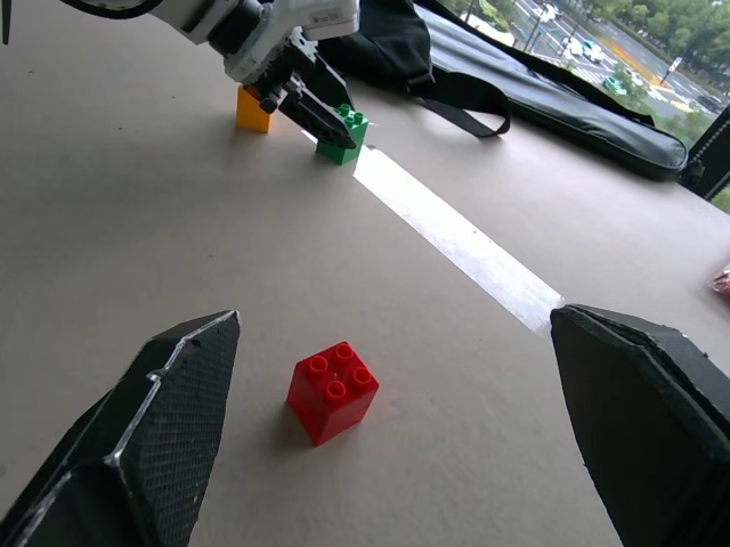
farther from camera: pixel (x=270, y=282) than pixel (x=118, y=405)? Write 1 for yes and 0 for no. 1
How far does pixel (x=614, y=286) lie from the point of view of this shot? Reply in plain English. Looking through the camera, pixel (x=614, y=286) is about 0.367 m away.
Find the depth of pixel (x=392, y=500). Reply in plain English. Relative to the camera, pixel (x=392, y=500) sits at a depth of 0.203 m.
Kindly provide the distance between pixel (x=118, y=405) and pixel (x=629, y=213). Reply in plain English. In the real scene, pixel (x=118, y=405) and pixel (x=629, y=213) are separated by 0.546 m, point to point.
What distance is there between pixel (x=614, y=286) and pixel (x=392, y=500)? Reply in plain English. Pixel (x=614, y=286) and pixel (x=392, y=500) sit about 0.271 m from each other.
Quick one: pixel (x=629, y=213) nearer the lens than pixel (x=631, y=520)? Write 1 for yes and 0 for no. 0
